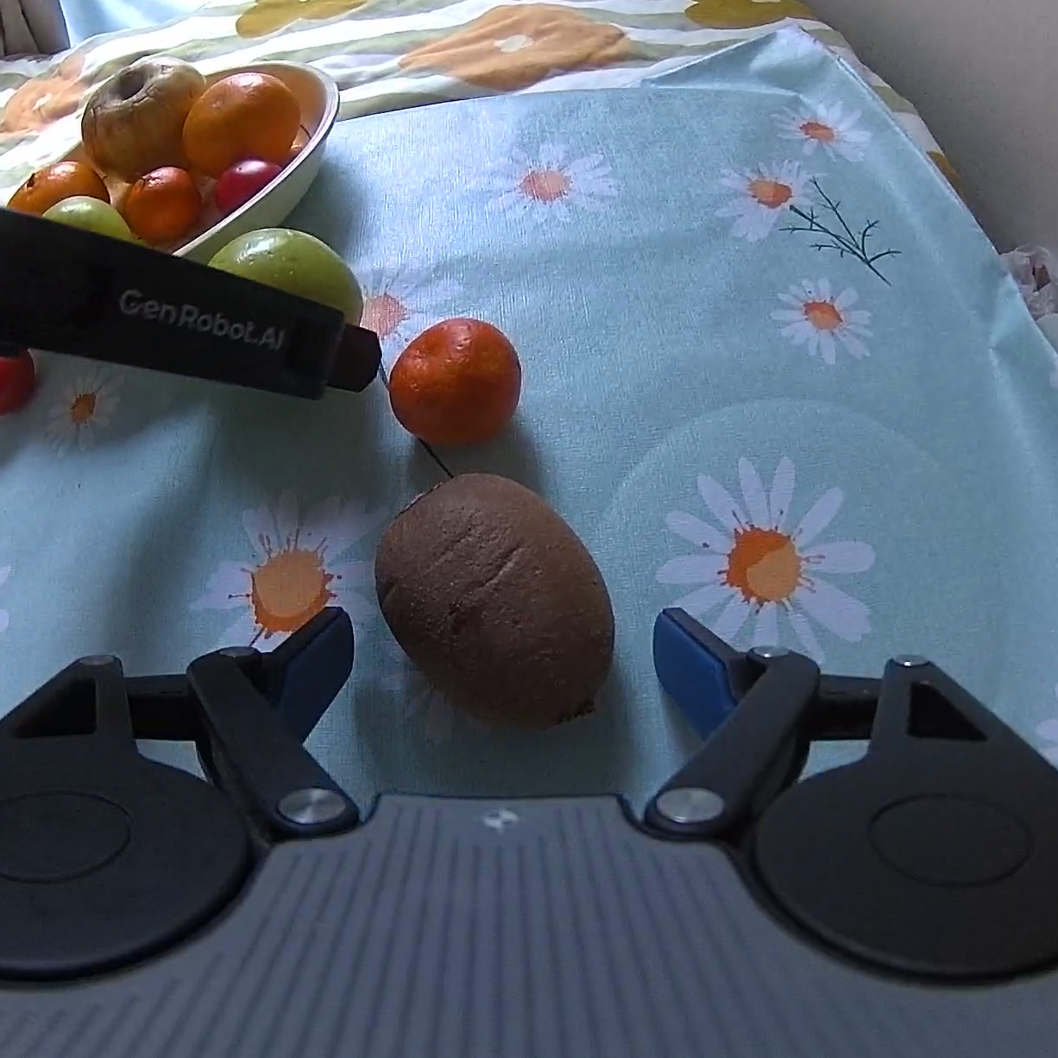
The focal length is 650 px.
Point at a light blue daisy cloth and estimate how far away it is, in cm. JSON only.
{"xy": [800, 417], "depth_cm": 18.9}
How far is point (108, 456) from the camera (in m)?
0.210
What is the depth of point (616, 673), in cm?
15.7
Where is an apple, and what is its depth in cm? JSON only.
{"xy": [134, 116], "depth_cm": 24.2}
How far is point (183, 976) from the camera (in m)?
0.033
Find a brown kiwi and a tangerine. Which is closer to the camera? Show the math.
Brown kiwi: at (493, 596), depth ~ 13.5 cm
Tangerine: at (455, 381), depth ~ 17.3 cm
Compare the depths: 13.5 < 17.3
Closer: brown kiwi
